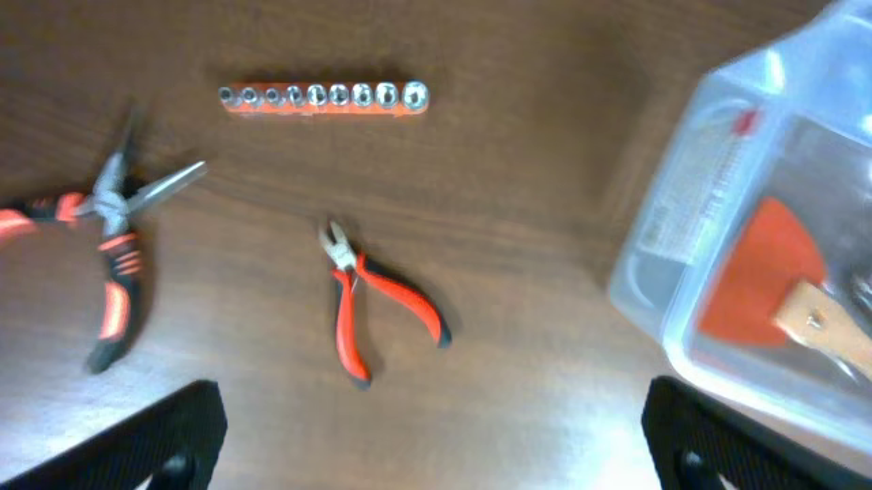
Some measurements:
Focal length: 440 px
(1) Measured horizontally, which side edge of the photo is a longer distance from the container at [773, 134]: right or left?
Solution: left
(2) Turn this picture through a full turn: is the container at [773, 134] then on the left or right of it?
Solution: right
